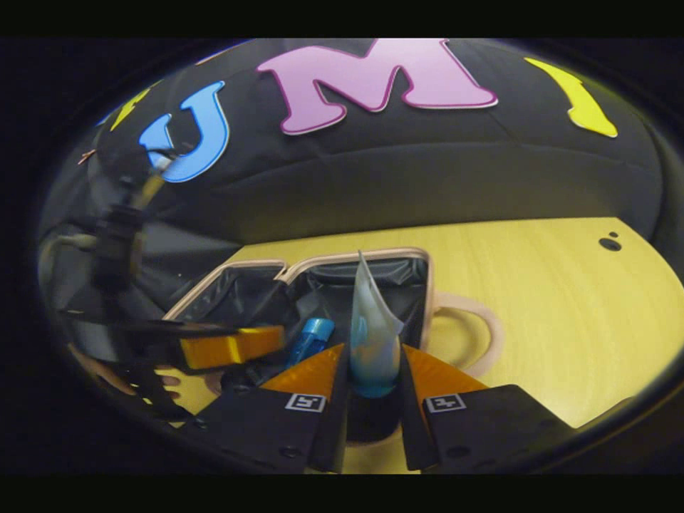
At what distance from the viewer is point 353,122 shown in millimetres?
306

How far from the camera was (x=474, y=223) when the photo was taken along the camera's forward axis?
1.332 ft

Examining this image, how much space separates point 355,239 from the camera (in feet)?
1.65

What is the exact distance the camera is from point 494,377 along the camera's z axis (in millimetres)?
158

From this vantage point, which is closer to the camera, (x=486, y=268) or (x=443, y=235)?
(x=486, y=268)

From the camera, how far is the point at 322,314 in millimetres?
320

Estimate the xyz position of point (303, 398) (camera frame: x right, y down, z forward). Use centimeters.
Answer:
(-1.7, 6.2, 7.1)

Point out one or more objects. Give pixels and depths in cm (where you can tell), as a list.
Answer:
- yellow worktop [556,313]: 17.8 cm
- pale tube [370,334]

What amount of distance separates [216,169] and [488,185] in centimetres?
57.7

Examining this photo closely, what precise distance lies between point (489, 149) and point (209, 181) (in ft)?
1.98

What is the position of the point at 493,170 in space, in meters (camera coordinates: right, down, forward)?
(0.261, -0.177, 0.305)

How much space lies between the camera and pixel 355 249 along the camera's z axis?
1.525 ft

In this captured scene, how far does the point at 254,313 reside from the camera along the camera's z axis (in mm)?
286

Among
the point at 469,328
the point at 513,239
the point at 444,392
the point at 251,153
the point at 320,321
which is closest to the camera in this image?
the point at 444,392

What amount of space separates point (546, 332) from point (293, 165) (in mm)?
505

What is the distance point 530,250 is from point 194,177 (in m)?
0.75

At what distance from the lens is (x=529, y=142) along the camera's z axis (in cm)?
23.5

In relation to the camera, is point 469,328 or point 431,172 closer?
point 469,328
